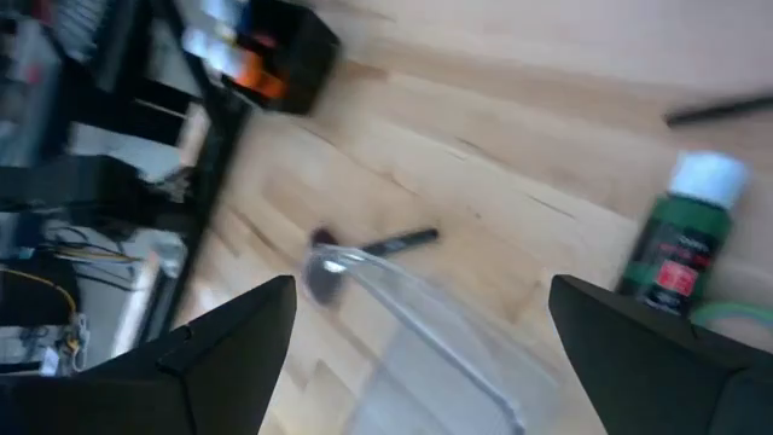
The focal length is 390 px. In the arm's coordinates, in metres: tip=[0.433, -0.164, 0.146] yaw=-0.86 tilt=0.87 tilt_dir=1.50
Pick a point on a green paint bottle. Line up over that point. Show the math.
Green paint bottle: at (685, 231)
Spot straight below the gripper: (584, 298)
Offset right in the image ≈ 0.055 m
Offset up in the image ≈ 0.028 m
Image right, in the arm's axes = (cos(yaw), sin(yaw)) = (cos(-0.86), sin(-0.86)) = (0.652, -0.758)
Image up, in the arm's axes = (-sin(yaw), cos(yaw)) = (0.758, 0.652)
Move = offset right × image right + offset up × image up = 0.055 × (0.652, -0.758) + 0.028 × (0.758, 0.652) = (0.057, -0.023) m
Goal = tip + move = (0.433, -0.164) + (0.057, -0.023) = (0.490, -0.187) m
Length of the move = √(0.057² + (-0.023)²) = 0.061 m
Lined up already (within 0.02 m)? 0.061 ≥ 0.02, so no
